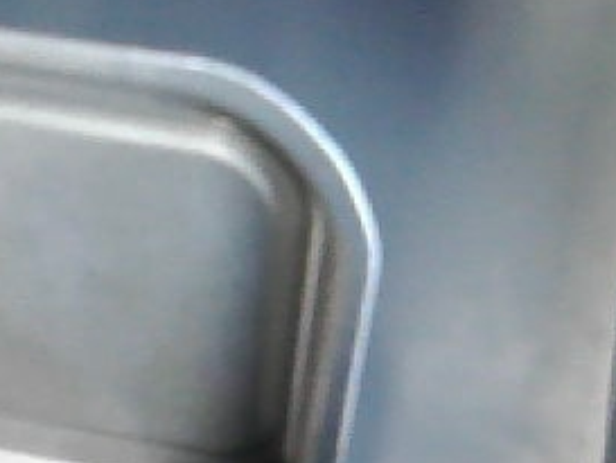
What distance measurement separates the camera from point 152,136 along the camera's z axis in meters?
0.121

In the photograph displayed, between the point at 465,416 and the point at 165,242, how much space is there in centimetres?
21.5

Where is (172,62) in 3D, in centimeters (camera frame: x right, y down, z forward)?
(-1.4, -1.7, 11.3)

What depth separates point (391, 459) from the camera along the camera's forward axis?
31.7 centimetres

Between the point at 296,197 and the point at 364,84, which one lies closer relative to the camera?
the point at 296,197

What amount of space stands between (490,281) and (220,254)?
0.735 ft

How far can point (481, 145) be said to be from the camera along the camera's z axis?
13.71 inches

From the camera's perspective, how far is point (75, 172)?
12.5 centimetres

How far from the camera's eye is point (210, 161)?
0.394ft

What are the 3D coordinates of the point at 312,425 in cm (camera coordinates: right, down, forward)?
(0.0, 1.9, 10.9)

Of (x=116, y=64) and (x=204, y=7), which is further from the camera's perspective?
(x=204, y=7)

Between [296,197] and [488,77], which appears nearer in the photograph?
[296,197]

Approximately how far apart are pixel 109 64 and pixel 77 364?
3.9cm

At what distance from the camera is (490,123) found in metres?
0.351

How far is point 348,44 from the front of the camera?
36.0 centimetres

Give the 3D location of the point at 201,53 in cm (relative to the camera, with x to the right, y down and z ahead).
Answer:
(-3.4, -5.6, 35.5)

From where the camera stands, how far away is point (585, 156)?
1.133ft

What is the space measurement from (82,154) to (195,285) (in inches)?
0.76

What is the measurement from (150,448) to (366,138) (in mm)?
229

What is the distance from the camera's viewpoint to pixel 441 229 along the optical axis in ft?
1.125
